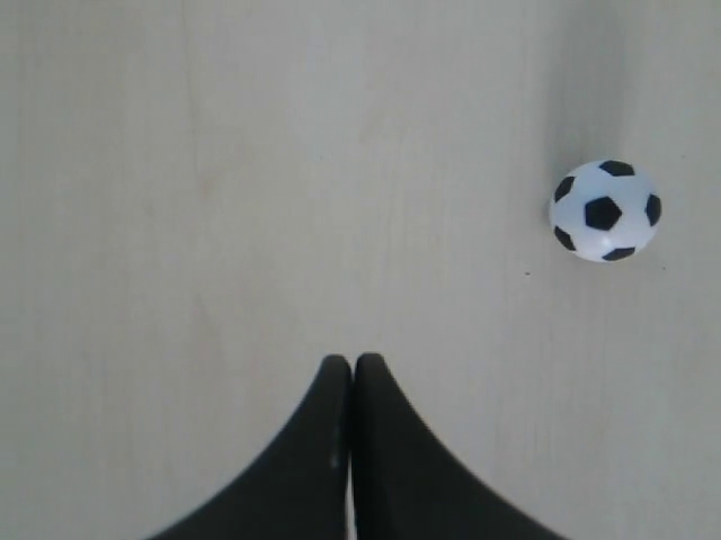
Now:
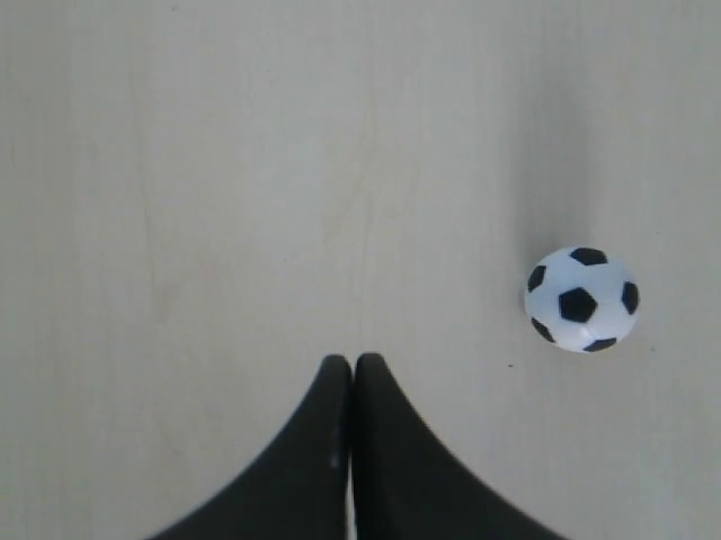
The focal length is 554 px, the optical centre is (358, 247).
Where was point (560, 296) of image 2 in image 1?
[586, 205]
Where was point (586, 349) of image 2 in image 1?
[605, 257]
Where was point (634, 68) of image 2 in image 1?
out of view
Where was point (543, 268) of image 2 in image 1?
[572, 178]
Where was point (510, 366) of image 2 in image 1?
[530, 274]
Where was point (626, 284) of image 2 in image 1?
[651, 196]
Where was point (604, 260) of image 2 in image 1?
[631, 172]
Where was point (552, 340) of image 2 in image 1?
[573, 248]
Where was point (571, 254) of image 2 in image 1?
[600, 166]
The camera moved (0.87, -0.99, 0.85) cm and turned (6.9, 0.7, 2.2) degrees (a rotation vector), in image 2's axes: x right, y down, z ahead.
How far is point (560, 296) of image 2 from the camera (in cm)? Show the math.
Same point in image 1: (586, 205)
Lens distortion: small
With the camera's turn undone = (586, 205) rotated by (-6.9, -0.7, -2.2) degrees = (577, 263)
Shift in y = 263 - 296 = -33 px
Pixels from centre = 263 - 247 = 16 px
Depth = (focal length * move down - pixels from centre * move ahead) / shift = (554 * (-0.99) - 16 * 0.85) / (-33) = (-548.46 - 13.6) / (-33) = -562.06 / (-33) = 17.0 cm
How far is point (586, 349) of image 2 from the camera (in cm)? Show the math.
Same point in image 1: (605, 257)
Lens distortion: small
With the camera's turn undone = (605, 257) rotated by (-6.9, -0.7, -2.2) degrees = (600, 315)
Shift in y = 315 - 349 = -34 px
Pixels from centre = 315 - 247 = 68 px
Depth = (focal length * move down - pixels from centre * move ahead) / shift = (554 * (-0.99) - 68 * 0.85) / (-34) = (-548.46 - 57.8) / (-34) = -606.26 / (-34) = 17.8 cm
